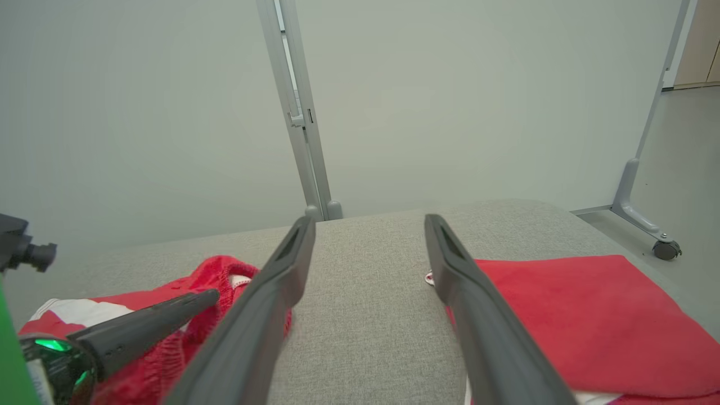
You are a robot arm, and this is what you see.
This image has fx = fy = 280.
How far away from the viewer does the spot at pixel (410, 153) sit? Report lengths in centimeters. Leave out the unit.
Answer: 66.2
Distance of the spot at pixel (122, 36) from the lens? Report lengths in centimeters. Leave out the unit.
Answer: 53.5
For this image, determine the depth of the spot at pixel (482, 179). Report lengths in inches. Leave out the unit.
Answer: 26.7
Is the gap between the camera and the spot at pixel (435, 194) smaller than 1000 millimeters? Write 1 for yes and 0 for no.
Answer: 1
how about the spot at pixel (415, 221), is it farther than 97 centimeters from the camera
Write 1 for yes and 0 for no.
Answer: 0
